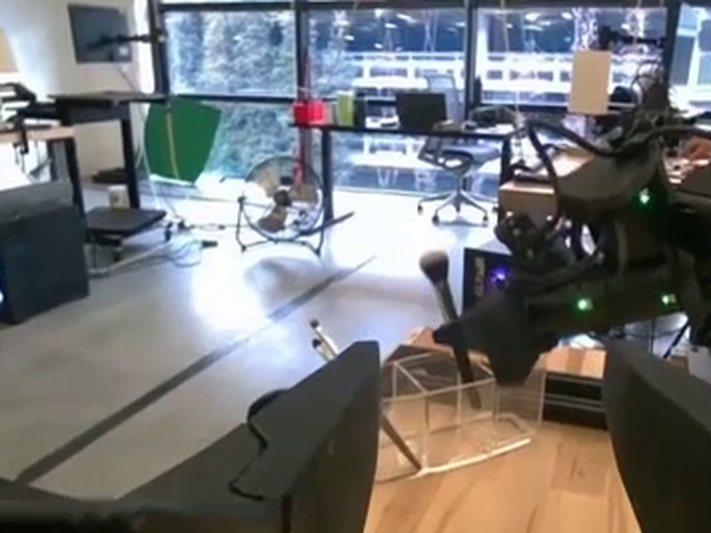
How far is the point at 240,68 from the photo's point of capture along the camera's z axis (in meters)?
4.843

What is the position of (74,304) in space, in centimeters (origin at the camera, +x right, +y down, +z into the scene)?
(-140.2, 19.1, 346.2)

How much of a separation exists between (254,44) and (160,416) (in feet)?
10.505

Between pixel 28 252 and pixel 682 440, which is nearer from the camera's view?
pixel 682 440

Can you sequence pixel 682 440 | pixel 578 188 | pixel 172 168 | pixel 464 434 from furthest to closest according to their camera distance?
pixel 172 168 > pixel 464 434 > pixel 578 188 > pixel 682 440

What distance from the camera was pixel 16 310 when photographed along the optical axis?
10.517ft

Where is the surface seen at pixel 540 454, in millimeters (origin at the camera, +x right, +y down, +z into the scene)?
(167, 169, 568)

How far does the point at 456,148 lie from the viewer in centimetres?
417.3

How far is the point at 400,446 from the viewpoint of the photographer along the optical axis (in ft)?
1.773

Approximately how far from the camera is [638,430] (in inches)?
3.45

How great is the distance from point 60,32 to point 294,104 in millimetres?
1450

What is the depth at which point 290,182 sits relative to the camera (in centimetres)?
436.0

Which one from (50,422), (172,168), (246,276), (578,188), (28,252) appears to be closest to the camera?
(578,188)

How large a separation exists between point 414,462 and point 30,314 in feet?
10.308

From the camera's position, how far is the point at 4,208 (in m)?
3.240

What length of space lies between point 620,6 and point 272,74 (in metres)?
2.420

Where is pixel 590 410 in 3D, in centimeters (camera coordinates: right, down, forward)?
(22.8, 14.0, 60.5)

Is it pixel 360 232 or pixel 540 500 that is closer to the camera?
pixel 540 500

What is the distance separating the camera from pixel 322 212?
4.395 metres

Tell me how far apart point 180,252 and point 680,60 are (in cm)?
326.4

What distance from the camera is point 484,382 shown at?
56.0 centimetres

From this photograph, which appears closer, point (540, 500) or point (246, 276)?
point (540, 500)

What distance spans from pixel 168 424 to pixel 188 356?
0.563 metres
